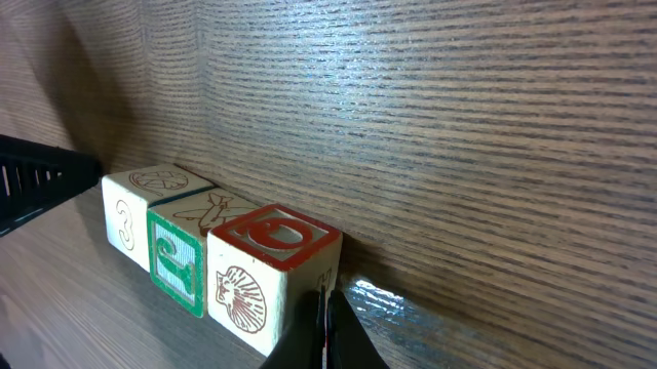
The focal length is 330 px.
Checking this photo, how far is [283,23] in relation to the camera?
0.101 meters

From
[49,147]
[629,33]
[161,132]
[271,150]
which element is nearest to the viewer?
[629,33]

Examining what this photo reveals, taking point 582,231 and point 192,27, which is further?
point 192,27

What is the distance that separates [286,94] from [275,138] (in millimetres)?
16

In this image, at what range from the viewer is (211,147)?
5.23 inches

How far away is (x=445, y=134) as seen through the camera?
8.3 centimetres

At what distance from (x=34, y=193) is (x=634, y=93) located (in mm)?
230

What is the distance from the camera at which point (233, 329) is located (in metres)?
0.096

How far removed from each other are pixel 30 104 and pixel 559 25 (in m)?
0.297

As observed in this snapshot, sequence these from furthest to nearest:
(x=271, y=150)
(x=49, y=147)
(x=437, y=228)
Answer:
(x=49, y=147) → (x=271, y=150) → (x=437, y=228)

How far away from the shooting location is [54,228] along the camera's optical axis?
0.258m

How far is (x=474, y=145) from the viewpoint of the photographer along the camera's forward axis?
0.080 m

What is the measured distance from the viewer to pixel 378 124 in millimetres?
92

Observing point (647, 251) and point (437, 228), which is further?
point (437, 228)

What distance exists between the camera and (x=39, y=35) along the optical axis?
19.4 centimetres

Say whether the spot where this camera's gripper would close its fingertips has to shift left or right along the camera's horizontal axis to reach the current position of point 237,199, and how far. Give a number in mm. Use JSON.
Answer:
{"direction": "left", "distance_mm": 33}

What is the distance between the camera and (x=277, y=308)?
84 mm

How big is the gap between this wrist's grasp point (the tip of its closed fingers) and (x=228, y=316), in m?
0.028

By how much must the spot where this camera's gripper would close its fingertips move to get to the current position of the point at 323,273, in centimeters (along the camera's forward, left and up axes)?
(0.4, 0.0, 0.8)

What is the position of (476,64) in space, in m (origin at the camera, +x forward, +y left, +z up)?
(0.076, -0.035, 0.027)

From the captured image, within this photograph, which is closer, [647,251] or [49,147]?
[647,251]

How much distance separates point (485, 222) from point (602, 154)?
1.09 inches

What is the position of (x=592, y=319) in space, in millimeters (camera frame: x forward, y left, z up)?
(75, -61, -31)

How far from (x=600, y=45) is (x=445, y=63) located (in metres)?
0.029

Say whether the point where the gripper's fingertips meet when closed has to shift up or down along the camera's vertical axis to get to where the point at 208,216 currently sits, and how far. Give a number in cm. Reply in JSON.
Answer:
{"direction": "up", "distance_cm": 2.4}

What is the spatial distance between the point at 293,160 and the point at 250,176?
0.022m

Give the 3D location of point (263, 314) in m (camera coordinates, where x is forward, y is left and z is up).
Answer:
(0.087, 0.016, -0.034)
